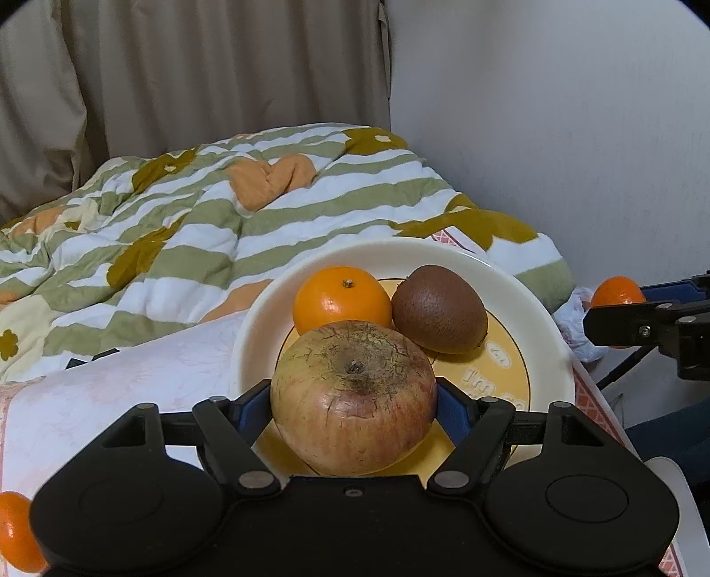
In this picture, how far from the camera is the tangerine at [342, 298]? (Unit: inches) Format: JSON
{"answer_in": 7.2}
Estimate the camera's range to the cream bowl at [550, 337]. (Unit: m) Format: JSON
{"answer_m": 0.188}
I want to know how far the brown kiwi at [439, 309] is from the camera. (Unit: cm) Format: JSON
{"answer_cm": 19.3}
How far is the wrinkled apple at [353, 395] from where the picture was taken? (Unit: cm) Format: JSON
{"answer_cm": 11.6}
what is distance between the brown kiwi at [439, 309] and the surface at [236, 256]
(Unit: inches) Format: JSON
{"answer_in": 19.2}
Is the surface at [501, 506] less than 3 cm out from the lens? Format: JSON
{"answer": false}
